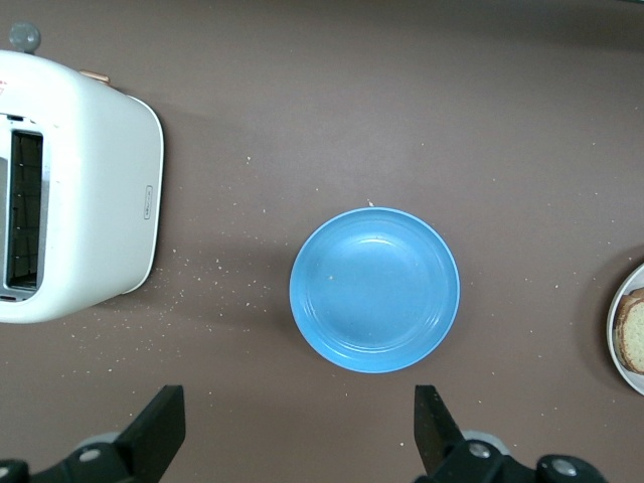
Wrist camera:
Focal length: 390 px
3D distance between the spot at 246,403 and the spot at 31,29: 17.5 in
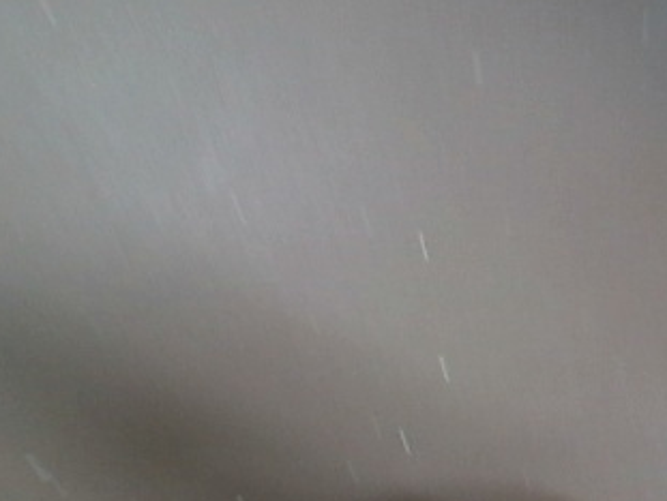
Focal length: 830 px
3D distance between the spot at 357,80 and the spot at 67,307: 4.4 in
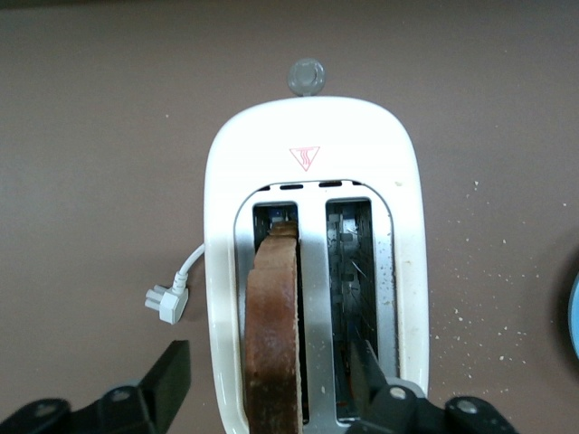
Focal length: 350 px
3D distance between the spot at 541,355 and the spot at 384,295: 10.5 in
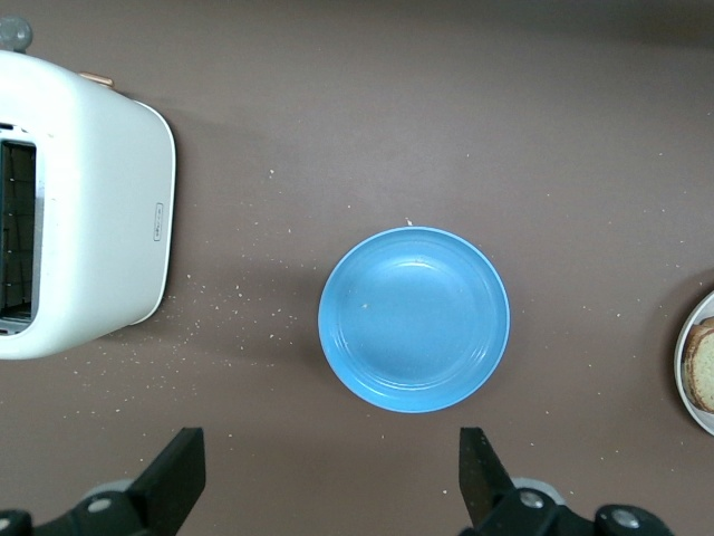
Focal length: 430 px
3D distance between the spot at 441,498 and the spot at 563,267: 11.9 in
